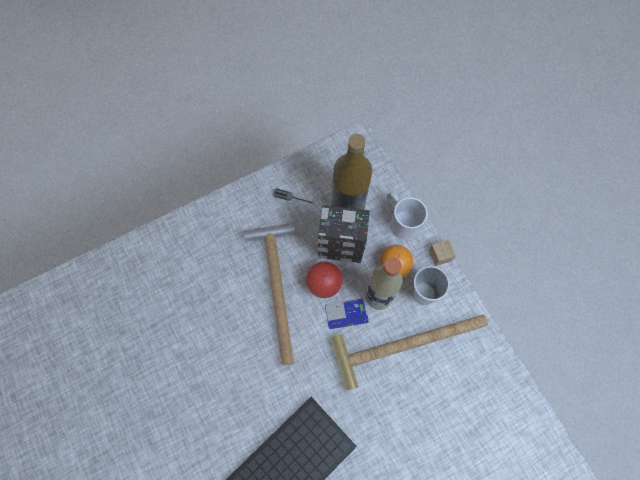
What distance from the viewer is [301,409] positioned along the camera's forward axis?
1.13 m

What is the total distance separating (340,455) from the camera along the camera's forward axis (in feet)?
3.62

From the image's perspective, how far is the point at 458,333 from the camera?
3.867ft

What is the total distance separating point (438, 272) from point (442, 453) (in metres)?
0.35

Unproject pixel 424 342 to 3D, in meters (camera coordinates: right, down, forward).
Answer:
(0.214, 0.210, 1.170)

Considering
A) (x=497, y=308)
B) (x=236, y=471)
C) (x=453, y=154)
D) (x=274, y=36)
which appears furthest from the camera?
(x=274, y=36)

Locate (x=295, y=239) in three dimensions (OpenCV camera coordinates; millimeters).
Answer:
(-54, -1, 1263)

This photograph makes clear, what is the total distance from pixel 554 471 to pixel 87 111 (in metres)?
2.00

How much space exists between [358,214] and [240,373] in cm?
40.3

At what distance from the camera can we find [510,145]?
2.19 m

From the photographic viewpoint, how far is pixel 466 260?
2041 millimetres

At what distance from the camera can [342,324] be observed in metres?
1.20

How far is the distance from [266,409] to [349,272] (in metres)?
0.33

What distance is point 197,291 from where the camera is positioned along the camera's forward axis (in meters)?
1.22

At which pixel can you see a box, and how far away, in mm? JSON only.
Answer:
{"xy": [342, 233], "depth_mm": 1111}

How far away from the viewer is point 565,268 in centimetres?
203.5

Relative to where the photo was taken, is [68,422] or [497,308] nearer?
[68,422]

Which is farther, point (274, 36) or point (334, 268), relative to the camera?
point (274, 36)
